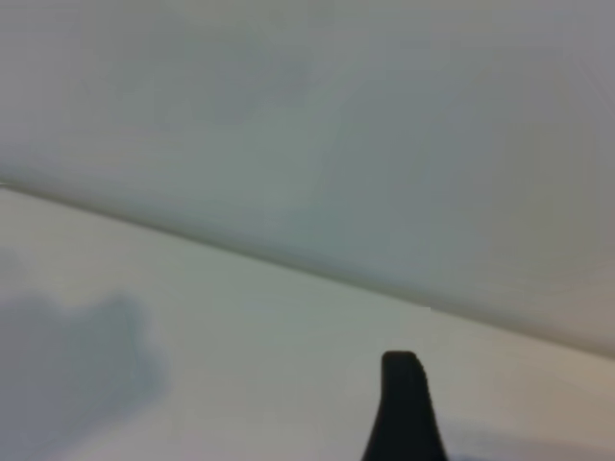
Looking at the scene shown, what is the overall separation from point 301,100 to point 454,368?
9.73 inches

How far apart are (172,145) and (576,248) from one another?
0.335m

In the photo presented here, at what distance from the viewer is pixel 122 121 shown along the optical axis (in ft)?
1.344

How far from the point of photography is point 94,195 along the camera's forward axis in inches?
19.11

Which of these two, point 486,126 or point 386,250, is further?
point 386,250

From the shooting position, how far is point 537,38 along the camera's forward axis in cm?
28.9

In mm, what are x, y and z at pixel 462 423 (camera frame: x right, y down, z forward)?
(110, 151, 368)

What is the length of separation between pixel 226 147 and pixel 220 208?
7.4cm

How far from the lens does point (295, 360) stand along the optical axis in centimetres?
38.6

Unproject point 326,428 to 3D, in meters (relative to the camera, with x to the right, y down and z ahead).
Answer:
(0.009, 0.146, 0.346)

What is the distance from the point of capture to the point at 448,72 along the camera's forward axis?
1.030ft

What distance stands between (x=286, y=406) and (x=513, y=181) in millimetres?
230

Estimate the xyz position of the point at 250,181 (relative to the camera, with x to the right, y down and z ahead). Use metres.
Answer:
(-0.054, -0.031, 0.424)

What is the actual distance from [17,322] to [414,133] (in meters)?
0.324

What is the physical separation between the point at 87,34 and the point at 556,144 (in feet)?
1.102

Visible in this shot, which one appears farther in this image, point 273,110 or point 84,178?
point 84,178

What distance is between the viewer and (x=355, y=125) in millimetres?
358

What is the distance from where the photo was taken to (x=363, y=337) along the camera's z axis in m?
0.416

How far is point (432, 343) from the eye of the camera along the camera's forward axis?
1.395ft

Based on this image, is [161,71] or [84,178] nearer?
[161,71]

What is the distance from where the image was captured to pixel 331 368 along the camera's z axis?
38.6 cm
